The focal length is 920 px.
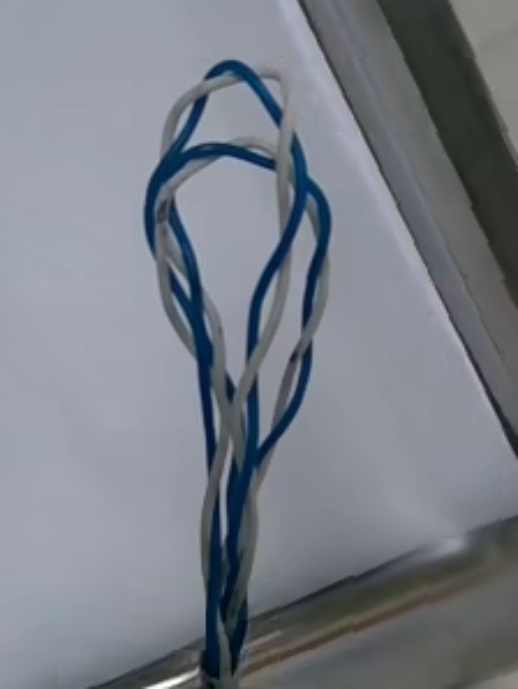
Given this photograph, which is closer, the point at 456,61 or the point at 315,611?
the point at 456,61

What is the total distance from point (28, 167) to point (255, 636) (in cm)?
12.6

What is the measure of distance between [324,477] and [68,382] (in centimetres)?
6.4

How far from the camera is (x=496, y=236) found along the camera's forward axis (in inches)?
6.72

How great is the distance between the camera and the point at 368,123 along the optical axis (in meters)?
0.19

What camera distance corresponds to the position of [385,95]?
0.18 metres

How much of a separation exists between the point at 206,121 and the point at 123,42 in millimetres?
24

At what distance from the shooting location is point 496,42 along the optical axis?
7.53 inches

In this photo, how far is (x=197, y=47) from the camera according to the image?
0.19 meters

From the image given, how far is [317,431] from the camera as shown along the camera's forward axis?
21.5 centimetres

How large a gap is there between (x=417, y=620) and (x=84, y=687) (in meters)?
0.09

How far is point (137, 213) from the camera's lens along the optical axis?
0.20 metres

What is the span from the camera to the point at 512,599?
0.21 meters

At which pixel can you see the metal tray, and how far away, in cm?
(449, 163), 16.7 cm

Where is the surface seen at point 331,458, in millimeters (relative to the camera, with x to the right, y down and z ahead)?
(17, 27, 218)

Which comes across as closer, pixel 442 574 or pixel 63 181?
pixel 63 181

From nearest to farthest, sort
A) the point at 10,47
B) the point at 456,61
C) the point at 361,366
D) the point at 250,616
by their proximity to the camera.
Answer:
the point at 456,61 → the point at 10,47 → the point at 361,366 → the point at 250,616

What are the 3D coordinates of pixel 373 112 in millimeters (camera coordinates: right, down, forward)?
(24, -49, 189)
